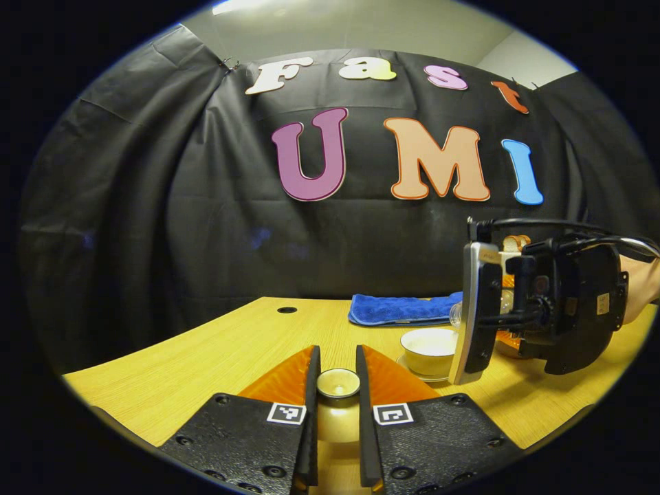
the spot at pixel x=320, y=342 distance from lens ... 14.0 in
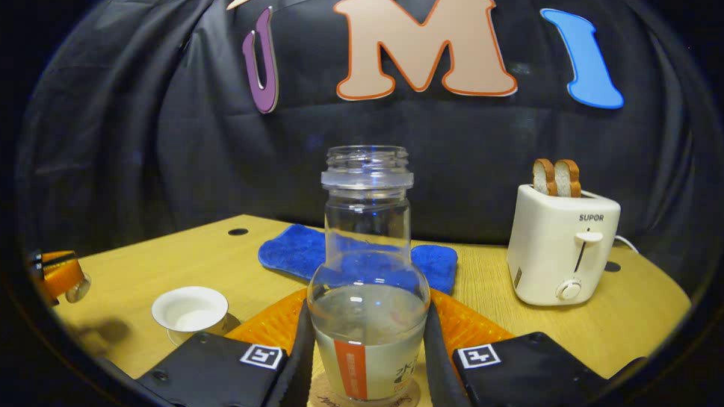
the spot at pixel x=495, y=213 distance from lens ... 18.0 in
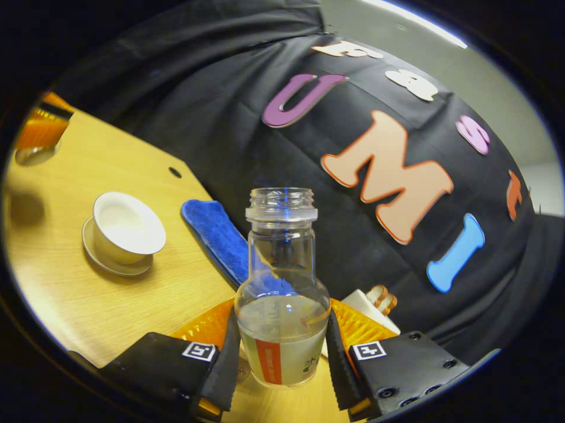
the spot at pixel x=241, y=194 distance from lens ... 23.3 in
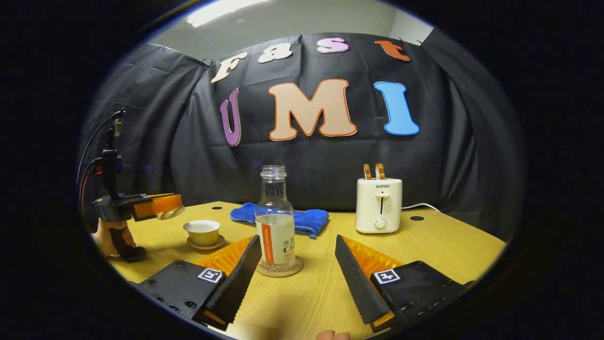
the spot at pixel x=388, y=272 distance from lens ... 2.5 in
